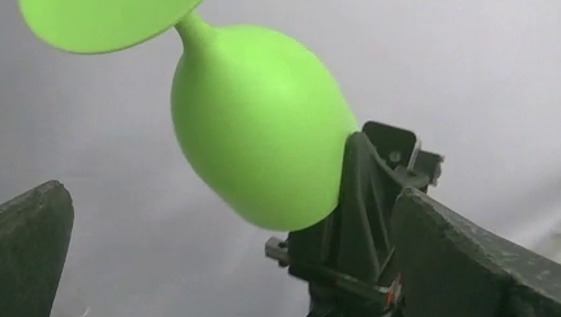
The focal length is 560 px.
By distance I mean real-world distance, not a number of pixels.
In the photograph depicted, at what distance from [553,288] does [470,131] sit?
692mm

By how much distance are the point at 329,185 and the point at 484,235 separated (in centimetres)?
15.5

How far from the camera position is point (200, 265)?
29.05 inches

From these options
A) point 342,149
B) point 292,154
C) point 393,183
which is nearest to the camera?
point 292,154

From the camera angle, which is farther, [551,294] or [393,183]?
[393,183]

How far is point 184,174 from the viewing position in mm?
707

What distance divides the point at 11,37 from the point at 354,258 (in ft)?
1.817

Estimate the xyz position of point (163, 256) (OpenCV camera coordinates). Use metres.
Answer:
(-0.153, 0.127, 0.734)

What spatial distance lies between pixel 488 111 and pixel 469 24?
0.116m

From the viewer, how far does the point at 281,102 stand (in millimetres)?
229

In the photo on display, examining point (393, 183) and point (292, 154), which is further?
point (393, 183)

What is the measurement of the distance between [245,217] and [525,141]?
1.939 feet

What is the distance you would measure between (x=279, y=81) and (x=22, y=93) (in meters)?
0.553

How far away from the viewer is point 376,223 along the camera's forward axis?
29.7 centimetres

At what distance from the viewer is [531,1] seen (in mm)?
711

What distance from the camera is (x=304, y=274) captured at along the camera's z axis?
0.317 meters

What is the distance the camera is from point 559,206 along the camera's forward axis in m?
0.781

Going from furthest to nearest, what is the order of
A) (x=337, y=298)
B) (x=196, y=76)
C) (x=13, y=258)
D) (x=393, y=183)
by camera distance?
(x=337, y=298) > (x=393, y=183) > (x=196, y=76) > (x=13, y=258)

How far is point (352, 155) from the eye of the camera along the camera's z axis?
0.264m

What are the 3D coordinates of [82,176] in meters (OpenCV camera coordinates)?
(-0.251, 0.023, 0.705)

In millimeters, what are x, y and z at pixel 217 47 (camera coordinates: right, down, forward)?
(-24, -42, 210)

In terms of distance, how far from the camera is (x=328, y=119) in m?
0.250

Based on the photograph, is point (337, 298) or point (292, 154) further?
point (337, 298)
